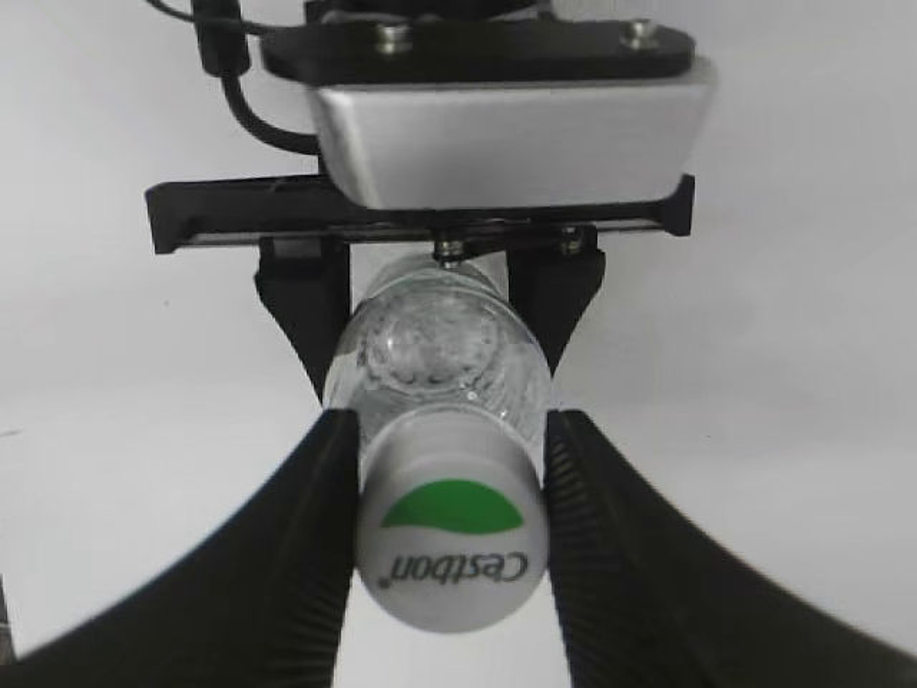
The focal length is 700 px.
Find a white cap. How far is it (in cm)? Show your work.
Position in the image: (453, 552)
Opposite edges: (452, 409), (452, 631)
Apparent size = 631 - 409 = 222 px
True size ≈ 3.3 cm
Depth = focal length * true size / apparent size = 700 * 3.3 / 222 = 10.4 cm
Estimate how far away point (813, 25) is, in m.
0.277
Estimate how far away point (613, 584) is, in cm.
8.0
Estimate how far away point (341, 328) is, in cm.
20.7
